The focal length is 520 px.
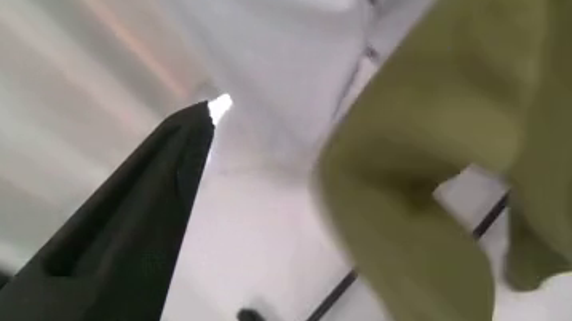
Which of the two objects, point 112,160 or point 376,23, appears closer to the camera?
point 376,23

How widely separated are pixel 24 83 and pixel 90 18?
7.05 inches

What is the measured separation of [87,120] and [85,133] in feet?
0.108

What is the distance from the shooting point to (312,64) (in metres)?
0.581

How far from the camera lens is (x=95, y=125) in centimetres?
125.5

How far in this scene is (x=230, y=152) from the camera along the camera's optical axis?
54.83 inches

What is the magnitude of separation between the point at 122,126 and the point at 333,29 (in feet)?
2.891

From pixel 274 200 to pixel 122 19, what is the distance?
0.518m

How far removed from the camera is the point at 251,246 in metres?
1.232

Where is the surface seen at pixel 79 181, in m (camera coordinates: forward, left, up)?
(1.325, 0.481, -0.047)

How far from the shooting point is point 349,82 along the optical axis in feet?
2.002

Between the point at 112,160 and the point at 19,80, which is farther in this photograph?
the point at 112,160

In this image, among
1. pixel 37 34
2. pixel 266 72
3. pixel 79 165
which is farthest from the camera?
pixel 79 165

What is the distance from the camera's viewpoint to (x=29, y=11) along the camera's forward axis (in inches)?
40.43

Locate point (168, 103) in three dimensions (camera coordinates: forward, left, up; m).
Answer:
(1.340, 0.283, 0.143)

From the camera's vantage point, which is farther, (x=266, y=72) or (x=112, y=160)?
(x=112, y=160)

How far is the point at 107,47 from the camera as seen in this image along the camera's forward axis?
115.1 centimetres

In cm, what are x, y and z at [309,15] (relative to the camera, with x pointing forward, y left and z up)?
(52.1, -2.4, 14.6)

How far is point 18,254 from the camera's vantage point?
1273mm

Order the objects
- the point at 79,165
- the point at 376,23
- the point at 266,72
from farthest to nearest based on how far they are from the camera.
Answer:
the point at 79,165 → the point at 266,72 → the point at 376,23

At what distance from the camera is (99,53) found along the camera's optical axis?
1149 mm

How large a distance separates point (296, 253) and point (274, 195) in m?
0.164

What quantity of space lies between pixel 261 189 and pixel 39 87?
517 mm
